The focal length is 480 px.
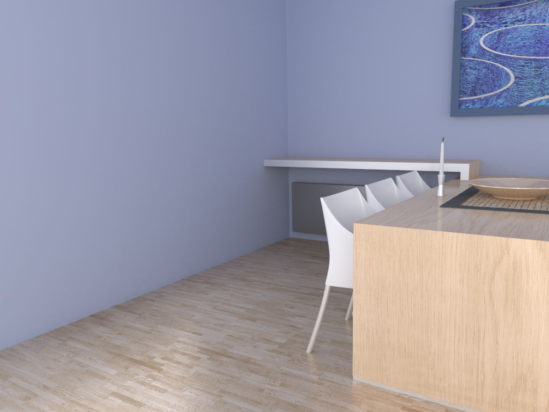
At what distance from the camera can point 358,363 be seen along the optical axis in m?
2.11

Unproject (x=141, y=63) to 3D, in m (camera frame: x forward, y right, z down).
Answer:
(3.16, -0.89, -0.95)

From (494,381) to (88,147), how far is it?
8.03 feet

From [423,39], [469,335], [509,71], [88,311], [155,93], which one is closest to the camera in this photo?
[469,335]

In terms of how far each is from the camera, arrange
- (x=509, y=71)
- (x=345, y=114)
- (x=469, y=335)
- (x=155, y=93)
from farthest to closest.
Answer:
(x=345, y=114), (x=509, y=71), (x=155, y=93), (x=469, y=335)

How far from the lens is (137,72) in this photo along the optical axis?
3.14 metres

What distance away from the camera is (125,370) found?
2.27m

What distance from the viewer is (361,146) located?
442 centimetres

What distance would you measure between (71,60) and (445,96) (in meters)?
2.87

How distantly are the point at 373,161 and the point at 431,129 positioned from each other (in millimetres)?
592

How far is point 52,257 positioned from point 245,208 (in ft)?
6.17

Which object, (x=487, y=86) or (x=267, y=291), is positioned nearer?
(x=267, y=291)

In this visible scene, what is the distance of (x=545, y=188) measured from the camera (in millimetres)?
2393

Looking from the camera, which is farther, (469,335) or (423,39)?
(423,39)

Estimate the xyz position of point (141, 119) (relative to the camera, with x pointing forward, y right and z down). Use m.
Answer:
(3.20, -0.90, -0.58)

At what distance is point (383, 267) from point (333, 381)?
58 cm

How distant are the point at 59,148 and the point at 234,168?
165 centimetres

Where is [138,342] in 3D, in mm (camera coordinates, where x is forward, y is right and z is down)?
(2563, -736, 736)

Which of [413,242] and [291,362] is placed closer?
[413,242]

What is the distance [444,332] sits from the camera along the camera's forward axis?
1.89m

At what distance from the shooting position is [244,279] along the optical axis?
361cm

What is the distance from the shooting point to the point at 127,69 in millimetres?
3070

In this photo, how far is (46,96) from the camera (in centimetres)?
262
